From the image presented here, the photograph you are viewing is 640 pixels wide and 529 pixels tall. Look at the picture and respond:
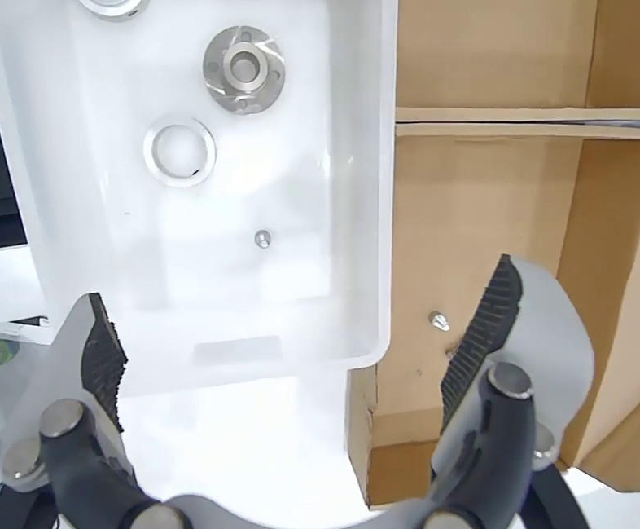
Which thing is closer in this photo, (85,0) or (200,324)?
(85,0)

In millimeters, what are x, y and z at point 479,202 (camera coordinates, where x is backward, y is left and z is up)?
(-341, -133, 53)

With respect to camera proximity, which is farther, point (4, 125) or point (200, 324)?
point (200, 324)

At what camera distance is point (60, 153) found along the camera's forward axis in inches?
10.52

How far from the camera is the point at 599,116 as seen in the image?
26.9 centimetres

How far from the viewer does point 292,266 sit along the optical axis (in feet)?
1.067

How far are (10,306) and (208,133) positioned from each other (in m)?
0.593

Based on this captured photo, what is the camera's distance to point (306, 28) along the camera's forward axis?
273 millimetres

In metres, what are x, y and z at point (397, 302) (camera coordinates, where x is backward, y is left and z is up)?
(-0.353, -0.064, -0.035)

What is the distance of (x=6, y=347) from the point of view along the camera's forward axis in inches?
36.54

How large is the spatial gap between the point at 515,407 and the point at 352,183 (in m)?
0.243

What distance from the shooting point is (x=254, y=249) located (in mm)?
315

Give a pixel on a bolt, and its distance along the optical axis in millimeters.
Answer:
(261, 236), 308 millimeters

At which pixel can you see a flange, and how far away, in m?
(244,67), 0.257 m

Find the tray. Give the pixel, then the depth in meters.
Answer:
(327, 198), 0.313 meters

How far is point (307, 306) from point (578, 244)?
254mm

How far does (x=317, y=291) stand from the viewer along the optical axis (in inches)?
13.20

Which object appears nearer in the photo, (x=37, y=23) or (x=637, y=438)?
(x=37, y=23)

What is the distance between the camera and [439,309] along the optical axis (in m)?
0.365

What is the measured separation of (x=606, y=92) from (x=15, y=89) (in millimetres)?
405
